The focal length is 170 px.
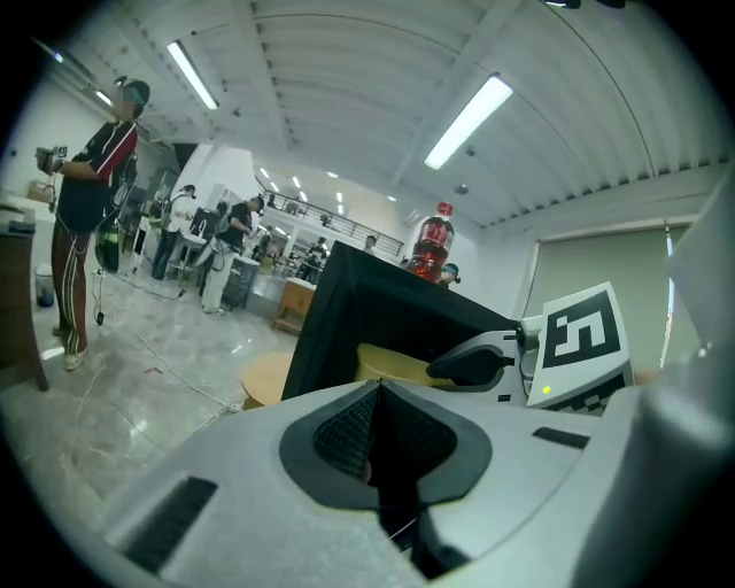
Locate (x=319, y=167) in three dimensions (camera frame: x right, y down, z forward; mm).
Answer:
(-831, -2051, 2385)

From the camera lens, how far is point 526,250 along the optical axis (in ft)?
6.311

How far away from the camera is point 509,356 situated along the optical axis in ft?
0.479

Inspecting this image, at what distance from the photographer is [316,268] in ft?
12.446

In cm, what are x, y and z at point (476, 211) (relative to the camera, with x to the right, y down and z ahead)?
(175.9, -137.2, 249.7)

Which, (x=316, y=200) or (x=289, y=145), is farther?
(x=316, y=200)

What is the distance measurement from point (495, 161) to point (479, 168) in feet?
0.773

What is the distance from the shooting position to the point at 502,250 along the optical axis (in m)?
2.335

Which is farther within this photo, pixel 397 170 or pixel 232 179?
pixel 232 179

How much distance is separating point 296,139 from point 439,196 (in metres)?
2.531

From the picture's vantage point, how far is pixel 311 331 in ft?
0.580

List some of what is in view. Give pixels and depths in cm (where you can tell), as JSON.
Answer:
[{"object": "container", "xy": [395, 363]}, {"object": "fridge", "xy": [343, 304], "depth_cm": 18.0}]

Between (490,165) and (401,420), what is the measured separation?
99.42 inches

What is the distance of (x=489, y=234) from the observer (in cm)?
263.3

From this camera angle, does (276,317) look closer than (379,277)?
No

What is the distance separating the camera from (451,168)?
184.3 cm

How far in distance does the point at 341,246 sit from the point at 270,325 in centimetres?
264.6

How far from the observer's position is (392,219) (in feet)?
13.872
